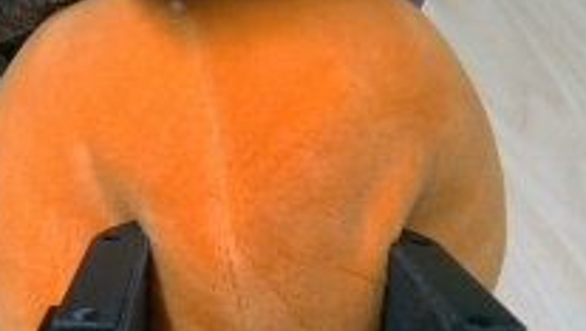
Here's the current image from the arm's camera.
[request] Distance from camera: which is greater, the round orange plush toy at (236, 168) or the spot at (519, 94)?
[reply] spot at (519, 94)
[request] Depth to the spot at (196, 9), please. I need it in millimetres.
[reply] 95
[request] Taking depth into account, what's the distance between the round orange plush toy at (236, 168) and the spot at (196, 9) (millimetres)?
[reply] 27
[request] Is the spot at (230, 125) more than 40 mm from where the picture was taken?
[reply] Yes
